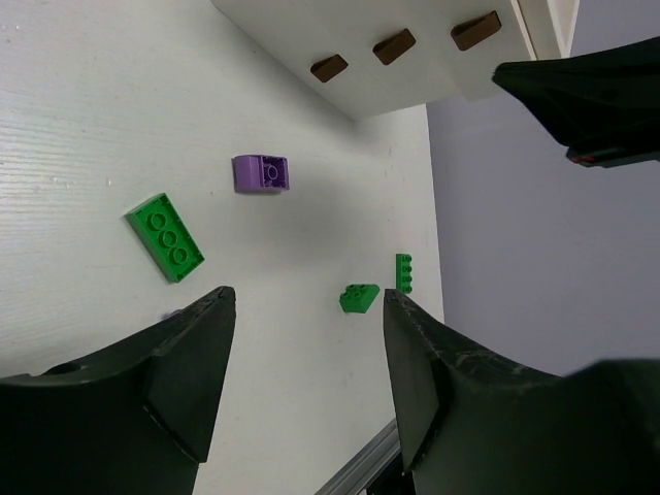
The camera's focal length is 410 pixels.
camera-to-purple brick distance:
377mm
the purple brick grip opening:
33mm
the purple brick estimated length:
54mm
required jaw opening for the green lego seen at (x=155, y=221):
33mm
